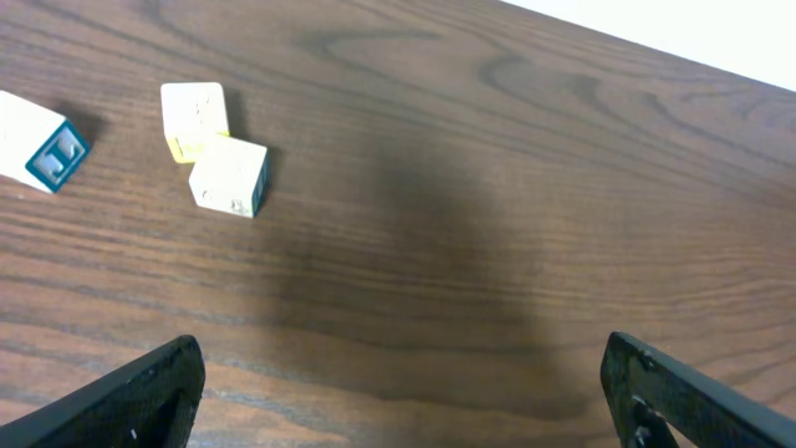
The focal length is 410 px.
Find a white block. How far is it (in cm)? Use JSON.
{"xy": [228, 179], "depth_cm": 19.9}
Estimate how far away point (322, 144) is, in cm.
25.5
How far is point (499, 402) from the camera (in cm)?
22.6
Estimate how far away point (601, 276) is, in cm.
27.9
